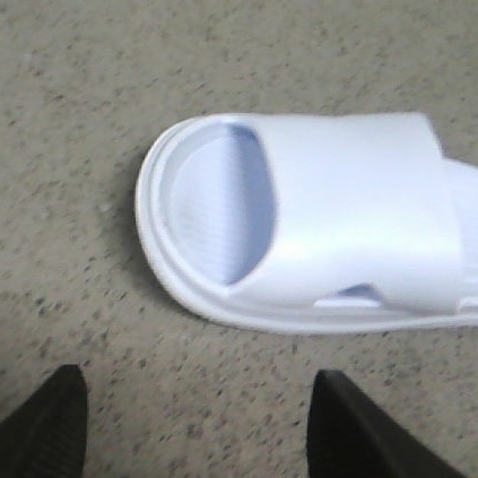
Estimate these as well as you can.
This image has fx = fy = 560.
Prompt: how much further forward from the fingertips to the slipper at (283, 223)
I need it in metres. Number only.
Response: 0.100

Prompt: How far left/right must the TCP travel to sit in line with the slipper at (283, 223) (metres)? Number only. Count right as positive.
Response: 0.031

